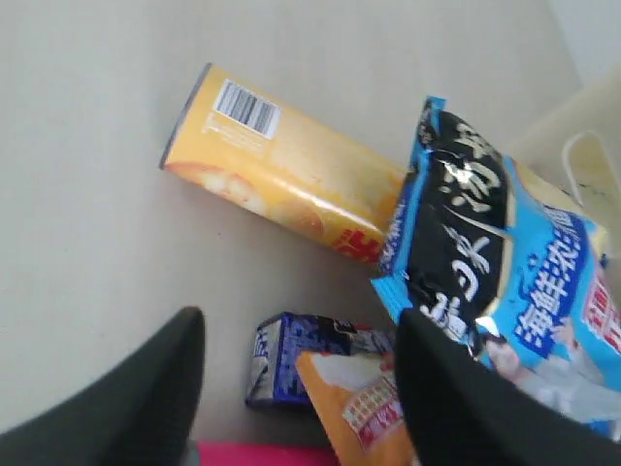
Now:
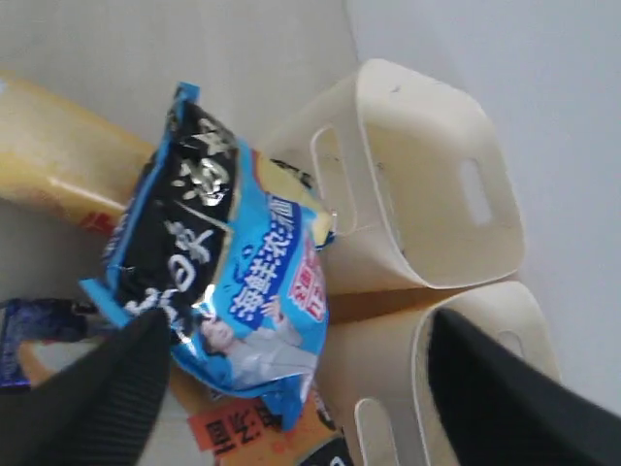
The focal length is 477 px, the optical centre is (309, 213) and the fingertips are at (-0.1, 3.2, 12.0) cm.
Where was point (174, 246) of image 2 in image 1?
[456, 250]
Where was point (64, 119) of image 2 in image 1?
[324, 141]
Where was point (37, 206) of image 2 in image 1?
[298, 225]
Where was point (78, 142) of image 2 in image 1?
[335, 160]
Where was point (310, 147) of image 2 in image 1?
[562, 158]
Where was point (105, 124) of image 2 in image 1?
[355, 145]
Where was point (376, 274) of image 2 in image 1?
out of view
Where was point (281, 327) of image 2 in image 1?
[577, 358]
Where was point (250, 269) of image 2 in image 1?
[536, 283]
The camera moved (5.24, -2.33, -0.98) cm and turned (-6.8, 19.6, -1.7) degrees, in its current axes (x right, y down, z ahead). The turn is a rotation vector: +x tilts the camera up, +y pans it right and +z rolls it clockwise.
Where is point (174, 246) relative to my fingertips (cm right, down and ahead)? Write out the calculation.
Same point in image 1: (456, 250)
Lens distortion: small
Corrected for the turn = (456, 250) rotated by (6.8, -19.6, 1.7) degrees = (288, 194)
Shift in x = 288 - 174 = 114 px
Pixels from centre = 288 - 309 = -21 px
Depth = (focal length * move right - pixels from centre * move ahead) / shift = (477 * 5.24 - (-21) * (-0.98)) / 114 = (2499.48 - 20.58) / 114 = 2478.9 / 114 = 21.7 cm
Right of the camera = (x - centre x) * depth / focal length = (174 - 309) * 21.7 / 477 = -6.1 cm
Down from the camera = (y - centre y) * depth / focal length = (246 - 213) * 21.7 / 477 = 1.5 cm
Offset = (right, down, depth) - fingertips = (-6.1, 1.5, 21.7) - (-0.1, 3.2, 12.0) = (-6.0, -1.7, 9.7) cm
Is that point where the fingertips would close? no
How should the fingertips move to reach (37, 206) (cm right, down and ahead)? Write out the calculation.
Same point in image 1: (298, 225)
Lens distortion: small
Corrected for the turn = (298, 225) rotated by (6.8, -19.6, 1.7) degrees = (127, 164)
Shift in x = 127 - 37 = 90 px
Pixels from centre = 127 - 309 = -182 px
Depth = (focal length * move right - pixels from centre * move ahead) / shift = (477 * 5.24 - (-182) * (-0.98)) / 90 = (2499.48 - 178.36) / 90 = 2321.12 / 90 = 25.8 cm
Right of the camera ≈ -14.5 cm
Down from the camera ≈ -0.4 cm
Offset = (right, down, depth) - fingertips = (-14.5, -0.4, 25.8) - (-0.1, 3.2, 12.0) = (-14.4, -3.6, 13.8) cm
Is that point where the fingertips would close? no
